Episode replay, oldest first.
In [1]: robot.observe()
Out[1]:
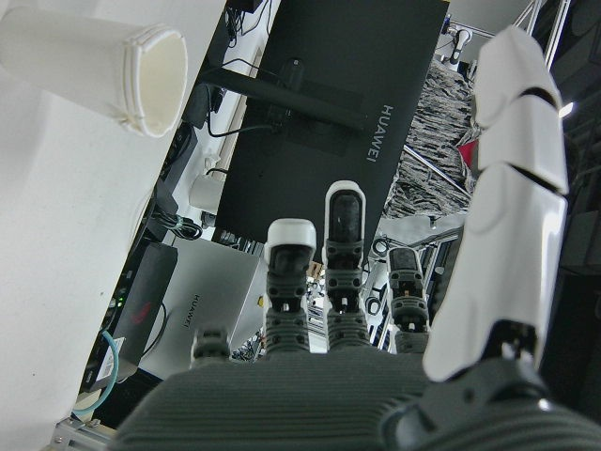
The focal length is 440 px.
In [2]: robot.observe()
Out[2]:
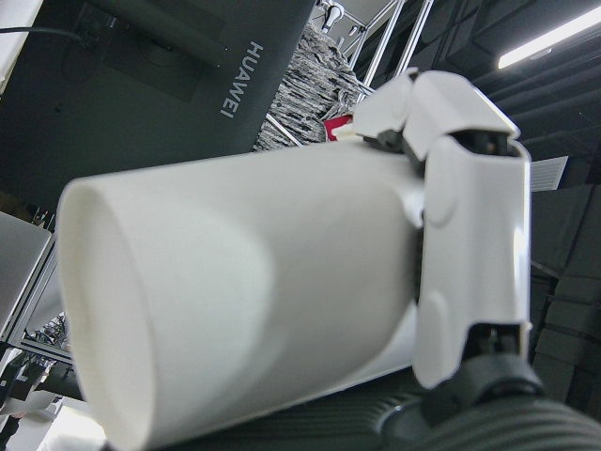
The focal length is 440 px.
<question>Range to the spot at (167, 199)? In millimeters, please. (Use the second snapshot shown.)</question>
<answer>104 millimetres</answer>
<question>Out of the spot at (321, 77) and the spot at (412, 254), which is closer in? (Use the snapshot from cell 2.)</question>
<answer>the spot at (412, 254)</answer>
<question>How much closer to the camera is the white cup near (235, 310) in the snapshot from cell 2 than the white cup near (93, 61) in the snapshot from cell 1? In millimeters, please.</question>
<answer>257 millimetres</answer>
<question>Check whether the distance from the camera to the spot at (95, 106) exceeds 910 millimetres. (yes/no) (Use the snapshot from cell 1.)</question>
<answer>no</answer>
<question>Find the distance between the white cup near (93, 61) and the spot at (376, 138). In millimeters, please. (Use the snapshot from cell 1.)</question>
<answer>562 millimetres</answer>
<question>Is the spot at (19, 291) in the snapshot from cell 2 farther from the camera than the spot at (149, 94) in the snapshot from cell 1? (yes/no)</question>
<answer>yes</answer>
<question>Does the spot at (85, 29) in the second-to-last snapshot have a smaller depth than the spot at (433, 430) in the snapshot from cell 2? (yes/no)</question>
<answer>no</answer>
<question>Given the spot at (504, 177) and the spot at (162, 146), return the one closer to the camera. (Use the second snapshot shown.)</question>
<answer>the spot at (504, 177)</answer>
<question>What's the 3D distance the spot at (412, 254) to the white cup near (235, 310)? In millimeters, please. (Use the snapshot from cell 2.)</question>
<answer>51 millimetres</answer>
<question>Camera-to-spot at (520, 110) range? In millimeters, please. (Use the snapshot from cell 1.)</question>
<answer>106 millimetres</answer>
